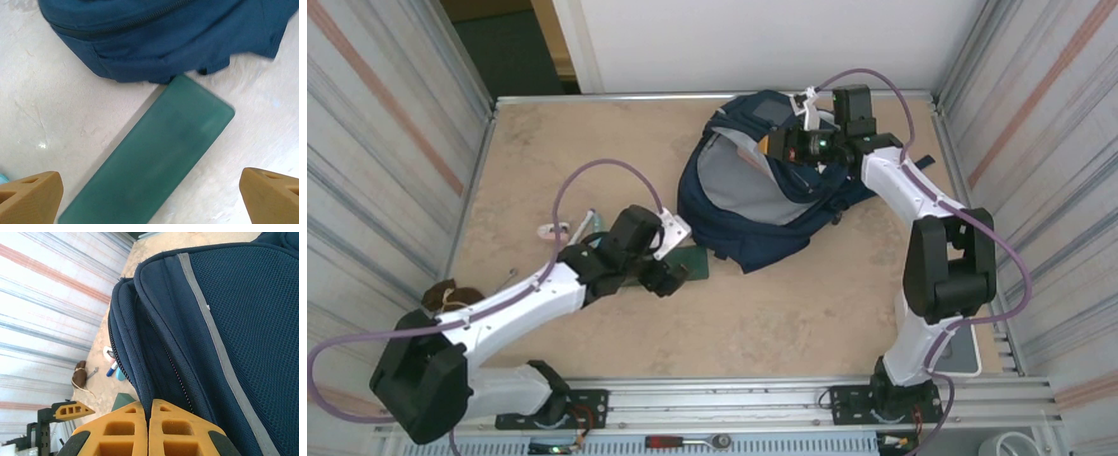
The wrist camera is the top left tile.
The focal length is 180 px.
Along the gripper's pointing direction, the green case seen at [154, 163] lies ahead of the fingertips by six centimetres.
